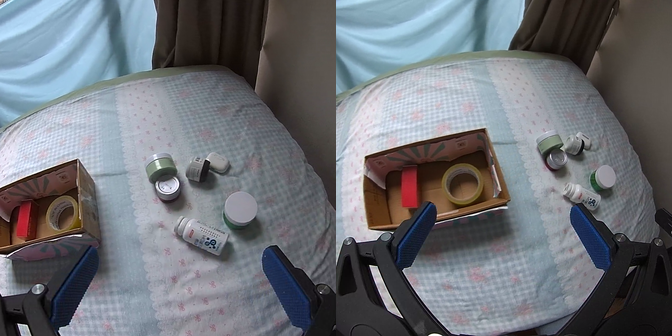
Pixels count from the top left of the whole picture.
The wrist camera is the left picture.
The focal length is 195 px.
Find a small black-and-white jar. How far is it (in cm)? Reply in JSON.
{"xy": [198, 169], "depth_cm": 42.2}
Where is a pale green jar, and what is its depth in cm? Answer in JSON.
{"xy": [160, 166], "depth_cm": 40.8}
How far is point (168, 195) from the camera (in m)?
0.407
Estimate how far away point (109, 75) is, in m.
0.856
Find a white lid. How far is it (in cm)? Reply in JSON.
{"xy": [240, 210], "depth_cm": 37.0}
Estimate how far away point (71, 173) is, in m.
0.405
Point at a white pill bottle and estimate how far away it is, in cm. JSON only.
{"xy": [201, 236], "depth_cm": 36.0}
